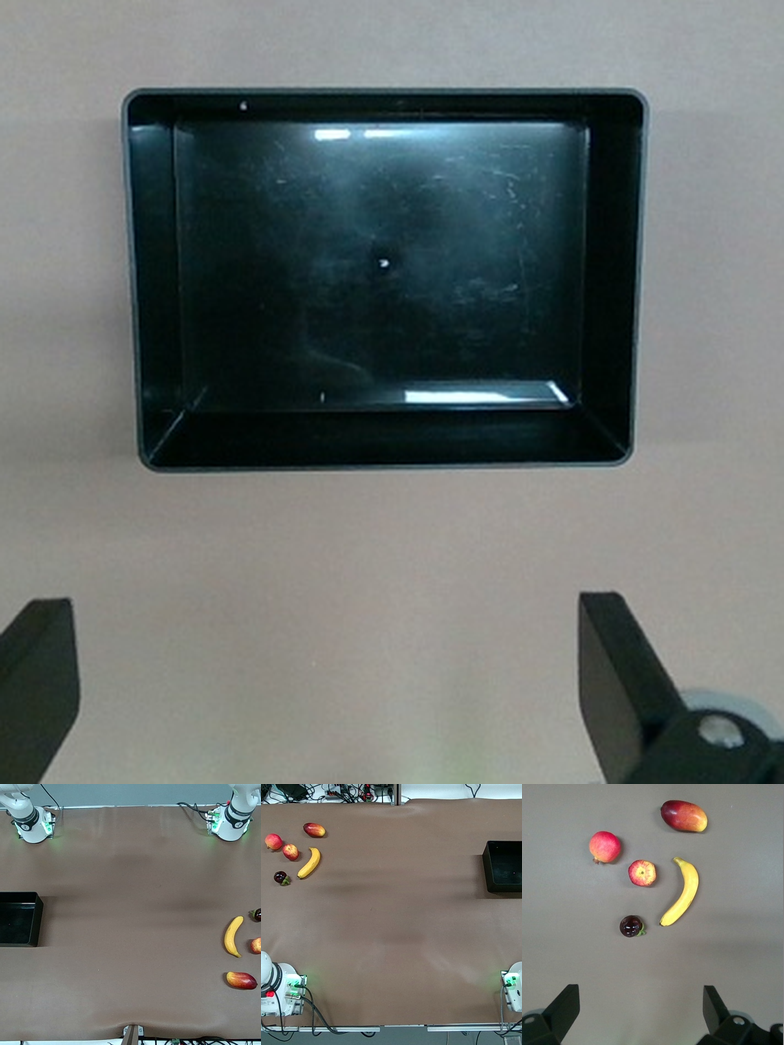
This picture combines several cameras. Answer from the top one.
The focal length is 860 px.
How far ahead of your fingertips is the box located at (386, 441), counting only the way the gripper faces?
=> 42.4 centimetres
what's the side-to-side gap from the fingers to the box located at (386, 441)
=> right: 1.6 centimetres
